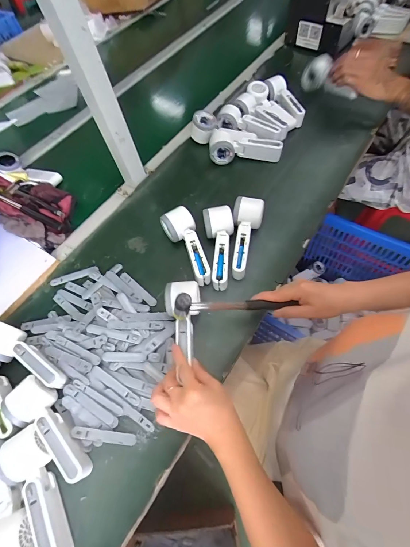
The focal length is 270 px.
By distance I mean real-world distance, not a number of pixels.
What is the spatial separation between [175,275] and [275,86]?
0.60 m

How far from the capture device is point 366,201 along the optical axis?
3.003 feet

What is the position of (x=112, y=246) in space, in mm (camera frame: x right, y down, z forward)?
(-198, -58, 582)

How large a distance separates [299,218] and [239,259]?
0.18m

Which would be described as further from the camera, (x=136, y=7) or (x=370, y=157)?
(x=136, y=7)

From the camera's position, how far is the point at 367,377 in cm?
26.5

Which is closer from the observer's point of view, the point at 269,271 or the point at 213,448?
the point at 213,448

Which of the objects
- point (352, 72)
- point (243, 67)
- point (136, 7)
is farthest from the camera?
point (243, 67)

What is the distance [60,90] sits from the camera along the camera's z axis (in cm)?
92.0

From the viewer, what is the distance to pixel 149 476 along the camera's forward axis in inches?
15.22

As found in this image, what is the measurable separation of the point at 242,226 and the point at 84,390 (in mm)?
387

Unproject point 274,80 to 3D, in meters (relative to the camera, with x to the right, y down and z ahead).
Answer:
(0.188, -0.523, 0.735)

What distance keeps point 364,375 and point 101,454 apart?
0.38 meters

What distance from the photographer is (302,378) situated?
390 mm

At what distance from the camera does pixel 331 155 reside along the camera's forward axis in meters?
0.70

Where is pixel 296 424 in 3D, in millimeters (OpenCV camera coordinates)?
(98, 161, 289)

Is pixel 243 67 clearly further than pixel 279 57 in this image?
Yes

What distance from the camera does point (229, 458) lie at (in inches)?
13.77

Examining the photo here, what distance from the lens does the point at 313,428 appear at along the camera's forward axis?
26.8cm

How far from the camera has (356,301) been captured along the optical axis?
0.40m

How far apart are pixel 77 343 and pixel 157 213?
32.0cm

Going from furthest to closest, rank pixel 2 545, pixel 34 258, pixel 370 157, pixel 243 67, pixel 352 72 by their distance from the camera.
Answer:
1. pixel 243 67
2. pixel 370 157
3. pixel 352 72
4. pixel 34 258
5. pixel 2 545

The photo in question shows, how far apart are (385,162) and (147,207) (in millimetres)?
785
